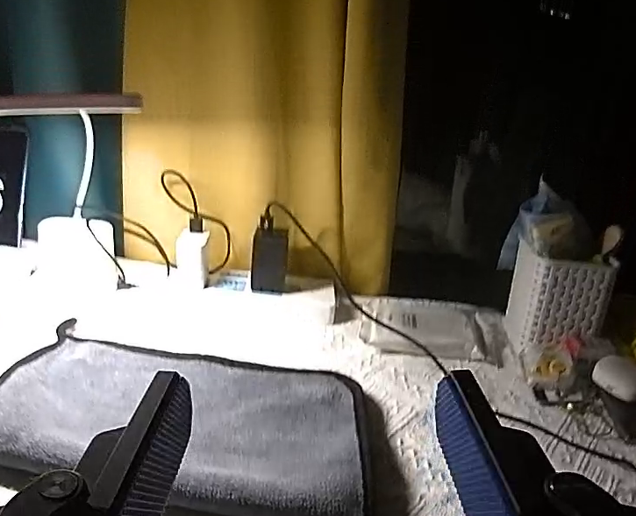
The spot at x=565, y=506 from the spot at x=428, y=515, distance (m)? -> 0.30 metres
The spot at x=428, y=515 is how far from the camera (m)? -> 0.34 metres
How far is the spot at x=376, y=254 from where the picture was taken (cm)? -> 64 centimetres
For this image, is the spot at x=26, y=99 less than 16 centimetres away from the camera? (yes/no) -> no
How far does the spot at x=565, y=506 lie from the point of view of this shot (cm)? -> 7 centimetres
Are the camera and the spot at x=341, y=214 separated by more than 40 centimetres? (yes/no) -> yes
